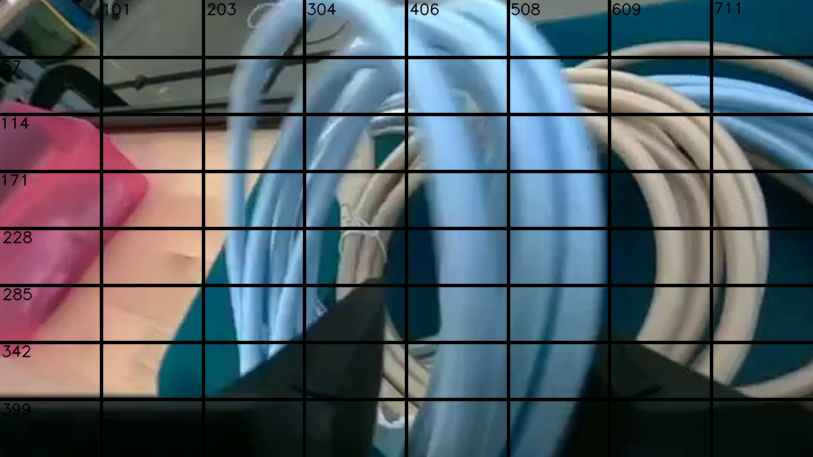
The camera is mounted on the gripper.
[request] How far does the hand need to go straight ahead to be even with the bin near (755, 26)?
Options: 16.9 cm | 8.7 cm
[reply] 8.7 cm
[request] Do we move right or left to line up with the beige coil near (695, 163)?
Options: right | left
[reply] right
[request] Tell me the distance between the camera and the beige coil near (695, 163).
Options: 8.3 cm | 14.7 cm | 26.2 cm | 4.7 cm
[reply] 14.7 cm
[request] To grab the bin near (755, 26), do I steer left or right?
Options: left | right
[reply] right
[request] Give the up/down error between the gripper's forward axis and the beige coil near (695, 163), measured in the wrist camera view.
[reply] 1.8 cm up
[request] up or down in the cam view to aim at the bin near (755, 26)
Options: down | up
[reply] up
